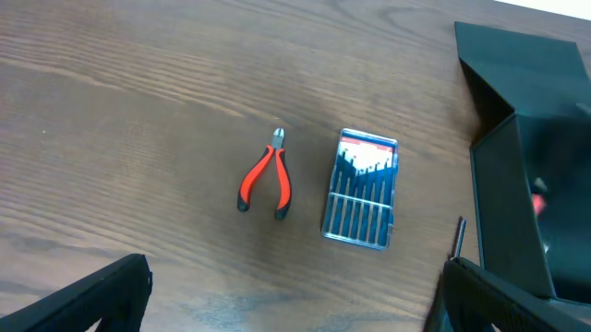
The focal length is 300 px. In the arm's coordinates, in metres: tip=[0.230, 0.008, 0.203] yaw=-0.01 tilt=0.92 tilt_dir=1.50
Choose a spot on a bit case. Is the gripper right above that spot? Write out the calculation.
Bit case: pixel (361, 188)
Spot straight below the gripper: (275, 299)
Error right in the image ≈ 0.090 m
Error up in the image ≈ 0.114 m
Image right, in the arm's axes = (cos(yaw), sin(yaw)) = (cos(-0.01), sin(-0.01)) = (1.000, -0.010)
Image up, in the arm's axes = (-sin(yaw), cos(yaw)) = (0.010, 1.000)
Move = error right × image right + error up × image up = 0.090 × (1.000, -0.010) + 0.114 × (0.010, 1.000) = (0.091, 0.113) m
Goal = tip + move = (0.230, 0.008) + (0.091, 0.113) = (0.321, 0.121) m
Length of the move = √(0.091² + 0.113²) = 0.145 m
Lined up (within 0.02 m)? 0.145 ≥ 0.02, so no
